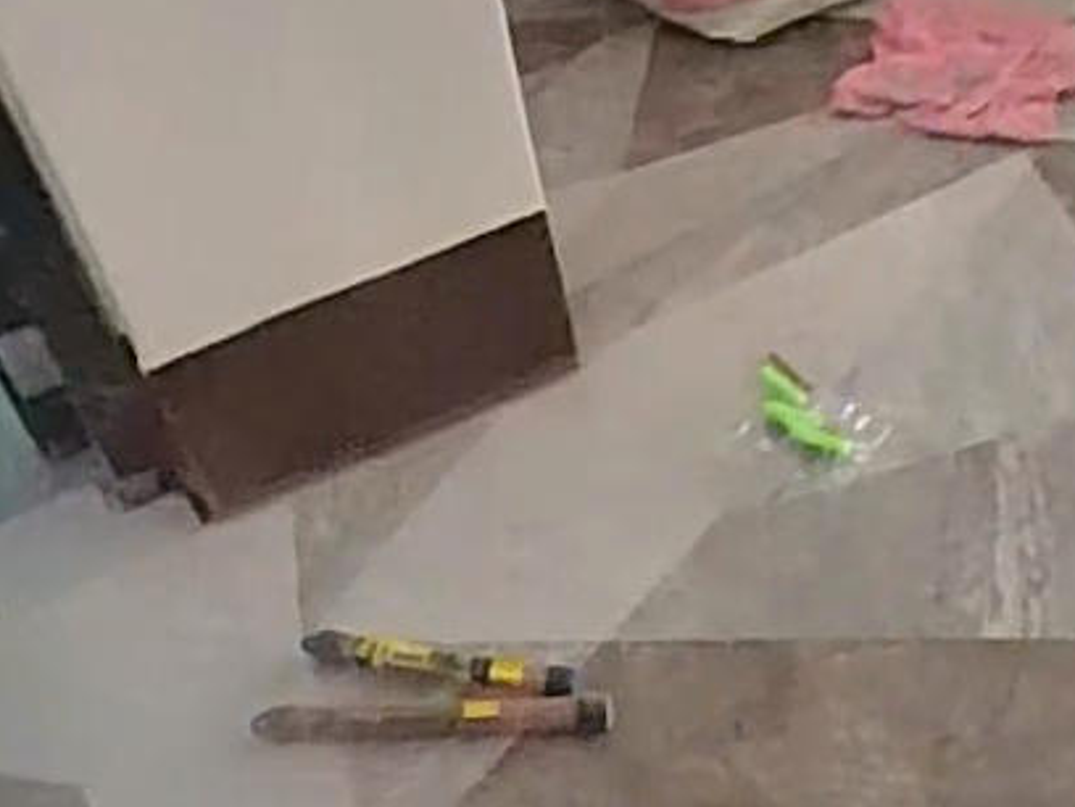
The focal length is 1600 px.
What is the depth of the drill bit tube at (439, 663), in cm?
62.4
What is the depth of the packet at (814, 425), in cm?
71.0
